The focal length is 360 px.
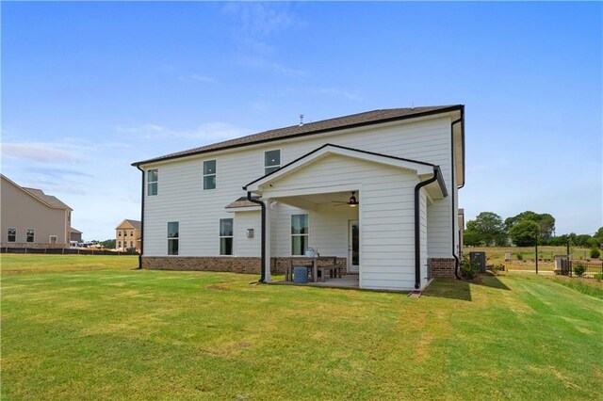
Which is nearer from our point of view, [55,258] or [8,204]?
[55,258]

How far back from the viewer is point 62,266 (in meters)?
17.7

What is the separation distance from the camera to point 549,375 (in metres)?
3.71

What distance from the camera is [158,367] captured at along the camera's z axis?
3.83 metres

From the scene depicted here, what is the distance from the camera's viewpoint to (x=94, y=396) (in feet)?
10.4

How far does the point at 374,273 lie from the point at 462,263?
477 cm

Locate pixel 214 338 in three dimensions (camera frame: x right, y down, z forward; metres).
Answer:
(-1.19, 1.89, 4.88)

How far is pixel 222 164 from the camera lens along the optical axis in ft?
54.7

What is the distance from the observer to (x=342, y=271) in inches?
526

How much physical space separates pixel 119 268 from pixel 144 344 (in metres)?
15.4

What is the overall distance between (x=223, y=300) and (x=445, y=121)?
9001mm

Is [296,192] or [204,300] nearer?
[204,300]

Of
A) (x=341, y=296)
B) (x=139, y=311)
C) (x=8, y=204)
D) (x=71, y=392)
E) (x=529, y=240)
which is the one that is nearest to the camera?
(x=71, y=392)

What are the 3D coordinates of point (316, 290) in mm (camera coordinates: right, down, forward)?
(377, 2320, 9203)

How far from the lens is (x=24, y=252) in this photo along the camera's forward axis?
34.3 metres

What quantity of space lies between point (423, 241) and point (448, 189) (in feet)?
10.4

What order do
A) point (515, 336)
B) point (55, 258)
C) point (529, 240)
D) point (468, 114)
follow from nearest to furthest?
point (515, 336) < point (468, 114) < point (55, 258) < point (529, 240)

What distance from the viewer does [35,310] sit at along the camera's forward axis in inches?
265

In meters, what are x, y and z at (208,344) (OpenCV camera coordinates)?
(-1.20, 1.86, 4.63)

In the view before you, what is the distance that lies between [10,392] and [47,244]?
46185 millimetres

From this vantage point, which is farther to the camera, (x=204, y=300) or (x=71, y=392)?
(x=204, y=300)

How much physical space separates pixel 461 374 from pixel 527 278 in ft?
45.8

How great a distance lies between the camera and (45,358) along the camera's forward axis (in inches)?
163
